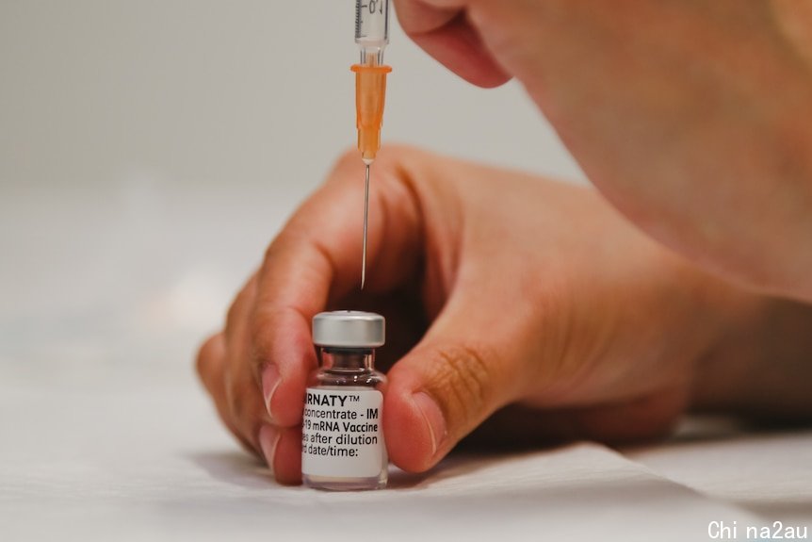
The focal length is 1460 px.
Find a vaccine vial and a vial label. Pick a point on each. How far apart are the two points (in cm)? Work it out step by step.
Vaccine vial: at (345, 404), depth: about 26.8 cm
Vial label: at (343, 433), depth: about 26.8 cm
Gap in the image plane: about 0.5 cm
Depth gap = 26.8 - 26.8 = 0.0 cm
Total distance = sqrt(gap in the image plane^2 + depth gap^2) = sqrt(0.5^2 + 0.0^2) = 0.5 cm
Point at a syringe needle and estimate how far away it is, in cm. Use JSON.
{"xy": [365, 226], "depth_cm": 29.8}
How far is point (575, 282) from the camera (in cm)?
31.3
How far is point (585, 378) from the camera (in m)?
0.323
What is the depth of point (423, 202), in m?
0.330
